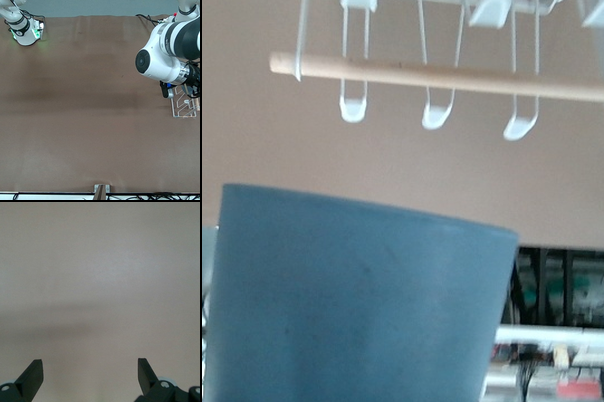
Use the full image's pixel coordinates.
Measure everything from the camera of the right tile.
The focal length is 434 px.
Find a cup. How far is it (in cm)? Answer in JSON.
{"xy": [349, 347], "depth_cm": 8.1}
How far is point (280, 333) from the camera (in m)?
0.08
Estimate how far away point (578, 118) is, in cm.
58.5
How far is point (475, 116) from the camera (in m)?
0.59
